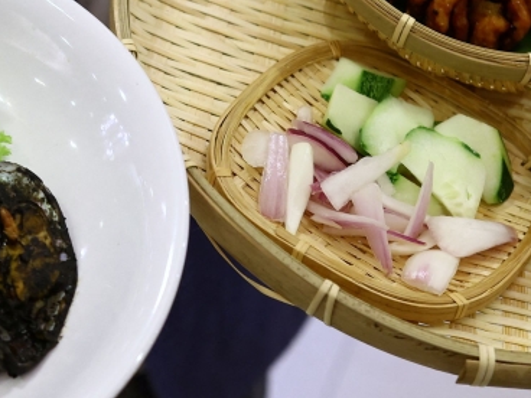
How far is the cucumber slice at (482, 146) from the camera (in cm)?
57.4
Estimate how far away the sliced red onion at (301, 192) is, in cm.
53.6
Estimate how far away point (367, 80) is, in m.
0.588
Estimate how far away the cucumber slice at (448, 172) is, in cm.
55.5
